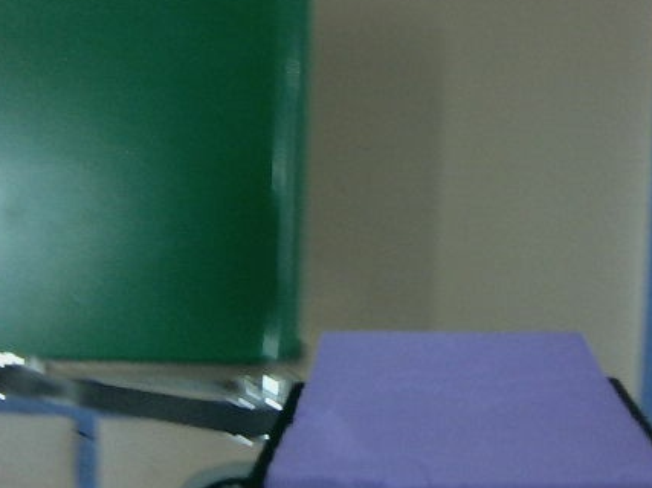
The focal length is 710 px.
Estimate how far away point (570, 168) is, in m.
0.291
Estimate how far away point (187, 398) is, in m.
0.240
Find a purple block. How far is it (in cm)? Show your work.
Location: (399, 443)
Endpoints: (289, 429), (640, 429)
Size in the image = 640 - 289 = 351 px
True size ≈ 6.2 cm
Distance from the camera = focal length × true size / size in the image = 710 × 6.2 / 351 = 12.5 cm
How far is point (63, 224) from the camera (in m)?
0.220
